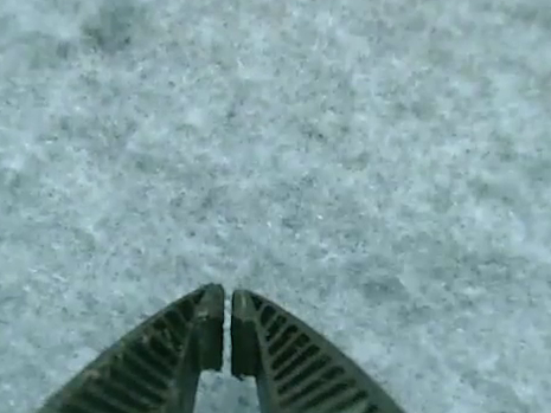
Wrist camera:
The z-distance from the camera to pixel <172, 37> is 5.8 in.
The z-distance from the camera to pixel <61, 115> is 5.7 in.
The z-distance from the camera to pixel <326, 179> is 5.5 in.
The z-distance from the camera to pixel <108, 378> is 3.6 in.
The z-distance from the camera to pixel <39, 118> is 5.7 in.
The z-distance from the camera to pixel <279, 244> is 5.5 in.
